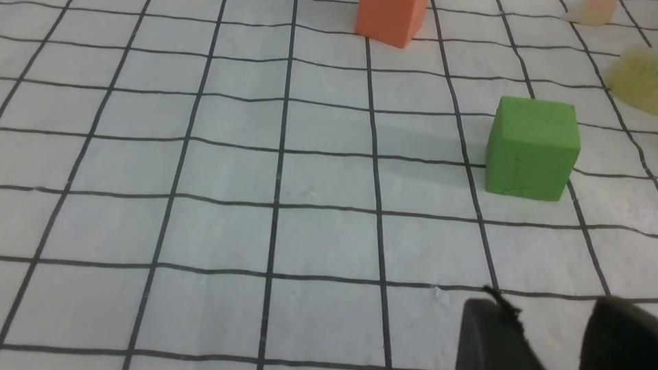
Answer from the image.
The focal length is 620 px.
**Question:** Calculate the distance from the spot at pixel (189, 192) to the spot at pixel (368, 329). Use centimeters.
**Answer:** 10.5 cm

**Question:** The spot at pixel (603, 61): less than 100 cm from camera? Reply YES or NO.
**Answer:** YES

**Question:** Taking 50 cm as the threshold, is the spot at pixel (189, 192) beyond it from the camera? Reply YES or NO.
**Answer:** NO

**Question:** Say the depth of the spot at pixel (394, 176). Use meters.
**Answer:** 0.308 m

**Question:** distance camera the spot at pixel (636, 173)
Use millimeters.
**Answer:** 328 mm

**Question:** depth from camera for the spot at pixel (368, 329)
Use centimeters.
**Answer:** 24.4 cm

